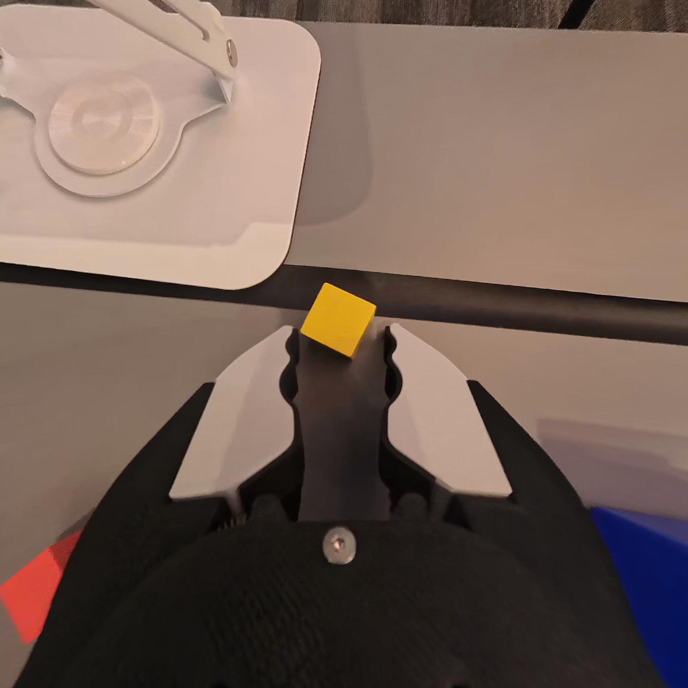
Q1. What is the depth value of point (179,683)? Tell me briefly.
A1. Somewhere near 37 mm.

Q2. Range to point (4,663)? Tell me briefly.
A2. Depth: 134 mm.

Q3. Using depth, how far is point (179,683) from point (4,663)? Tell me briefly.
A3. Straight line: 197 mm.

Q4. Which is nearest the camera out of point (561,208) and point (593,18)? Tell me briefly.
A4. point (561,208)

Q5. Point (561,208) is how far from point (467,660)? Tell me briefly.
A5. 189 mm or so.

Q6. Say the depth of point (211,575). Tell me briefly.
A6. Somewhere near 47 mm.

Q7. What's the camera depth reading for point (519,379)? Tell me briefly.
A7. 142 mm from the camera.

